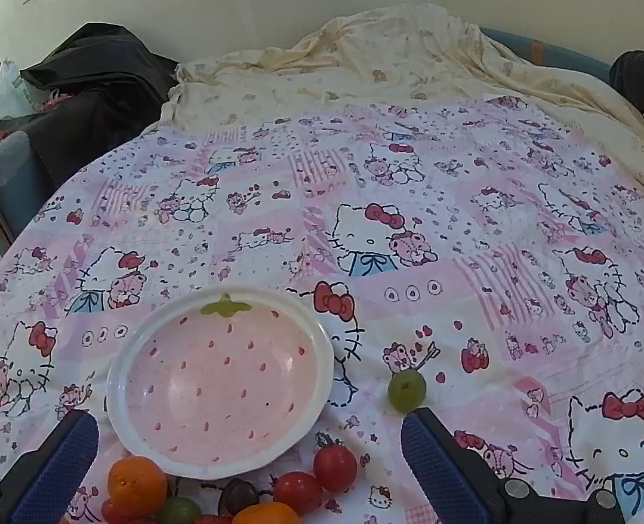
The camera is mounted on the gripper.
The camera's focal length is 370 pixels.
Is the separation between the surface at <136, 207> and the camera under 120 centimeters?
yes
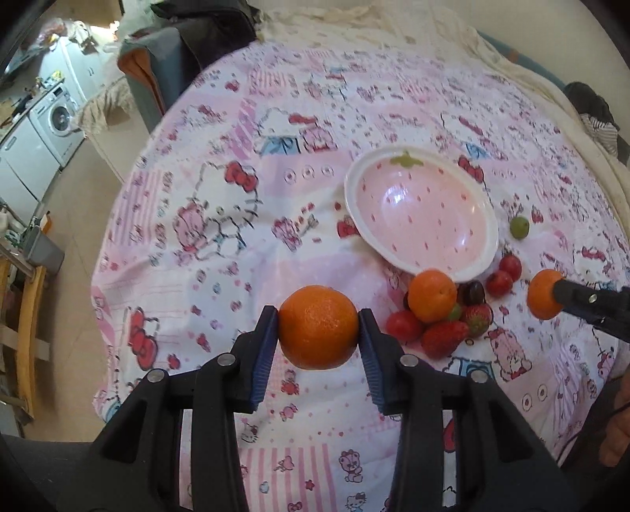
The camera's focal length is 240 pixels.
Is the separation between the surface at <198, 263> and the camera under 10 centimeters?
no
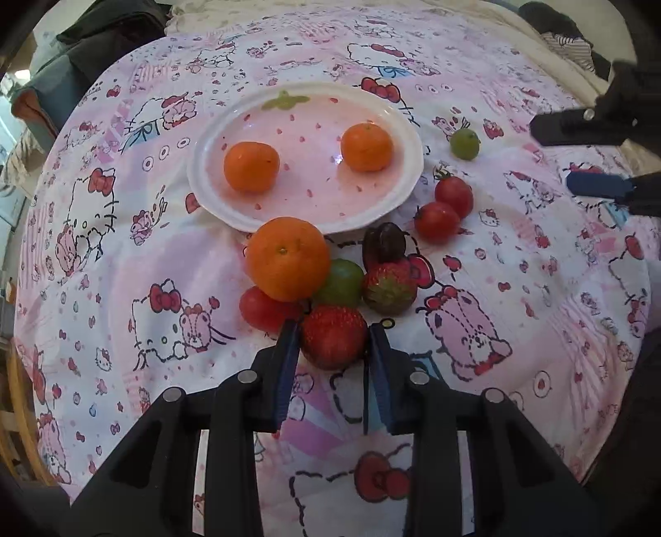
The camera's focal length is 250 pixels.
Is the separation between the surface at <397, 125> and the camera under 10 centimeters?
no
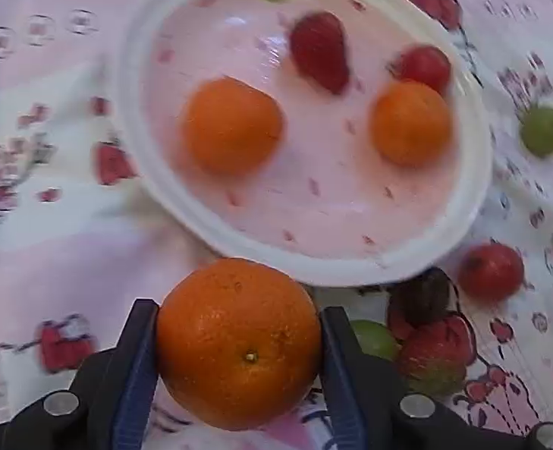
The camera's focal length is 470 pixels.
Is the separation between the surface at <125, 201> and the camera under 34 centimeters?
yes
